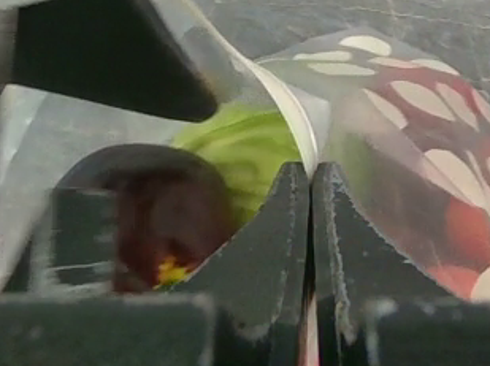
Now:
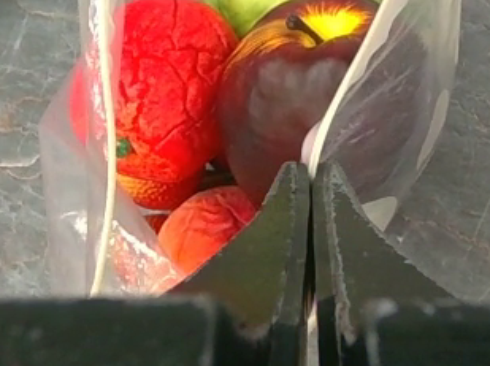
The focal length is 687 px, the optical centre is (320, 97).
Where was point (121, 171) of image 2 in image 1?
hidden
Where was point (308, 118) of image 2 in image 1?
hidden
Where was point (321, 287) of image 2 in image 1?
on the gripper
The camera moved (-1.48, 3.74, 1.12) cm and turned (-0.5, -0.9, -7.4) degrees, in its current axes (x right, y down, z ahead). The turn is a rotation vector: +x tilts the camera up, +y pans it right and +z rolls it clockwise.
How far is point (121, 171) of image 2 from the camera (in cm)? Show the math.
In image 1: hidden, so can't triangulate
Depth by eye ~ 23.8 cm
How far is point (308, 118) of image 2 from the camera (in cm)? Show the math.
In image 1: hidden, so can't triangulate
Depth by eye ~ 20.1 cm
